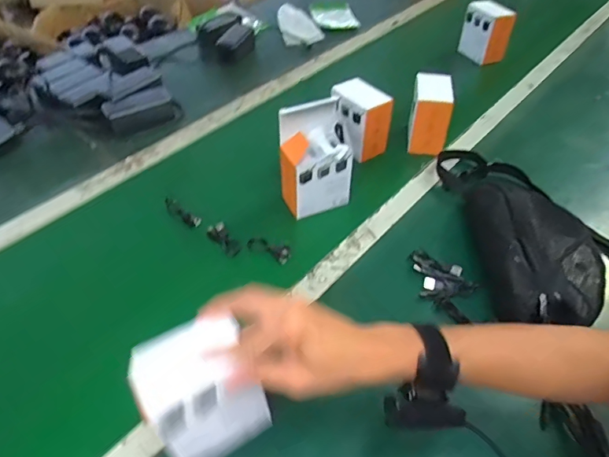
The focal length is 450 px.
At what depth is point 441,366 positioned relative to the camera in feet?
1.32

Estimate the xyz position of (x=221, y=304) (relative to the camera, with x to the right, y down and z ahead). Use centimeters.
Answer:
(-8.0, 7.4, 43.5)

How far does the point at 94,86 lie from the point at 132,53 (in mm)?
195

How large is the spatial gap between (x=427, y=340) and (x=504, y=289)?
22.1 centimetres

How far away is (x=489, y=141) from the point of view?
87.9 centimetres

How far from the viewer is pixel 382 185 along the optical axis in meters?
0.91

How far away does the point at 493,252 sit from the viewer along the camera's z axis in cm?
62.7

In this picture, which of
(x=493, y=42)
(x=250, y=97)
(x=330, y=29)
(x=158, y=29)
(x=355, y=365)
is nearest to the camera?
(x=355, y=365)

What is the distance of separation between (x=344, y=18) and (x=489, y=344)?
3.826 feet

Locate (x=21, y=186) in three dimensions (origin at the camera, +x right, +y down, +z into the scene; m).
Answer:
(-0.505, -0.074, 0.806)

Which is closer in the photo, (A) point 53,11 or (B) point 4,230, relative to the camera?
(B) point 4,230

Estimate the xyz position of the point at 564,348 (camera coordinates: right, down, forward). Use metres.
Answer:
(0.231, 0.106, 0.400)

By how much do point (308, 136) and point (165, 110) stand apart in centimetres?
38.8

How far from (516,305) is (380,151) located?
0.39 meters

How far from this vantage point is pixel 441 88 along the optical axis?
0.88 m

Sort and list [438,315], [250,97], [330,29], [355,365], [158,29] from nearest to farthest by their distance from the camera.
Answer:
[355,365] < [438,315] < [250,97] < [330,29] < [158,29]

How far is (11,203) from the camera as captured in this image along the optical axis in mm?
786

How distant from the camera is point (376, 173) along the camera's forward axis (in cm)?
90.2

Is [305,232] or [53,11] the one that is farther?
[53,11]

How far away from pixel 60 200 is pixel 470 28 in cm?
101.4

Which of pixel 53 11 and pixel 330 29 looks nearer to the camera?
pixel 330 29

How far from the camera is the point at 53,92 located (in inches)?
36.31

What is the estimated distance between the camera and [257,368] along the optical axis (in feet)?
1.28
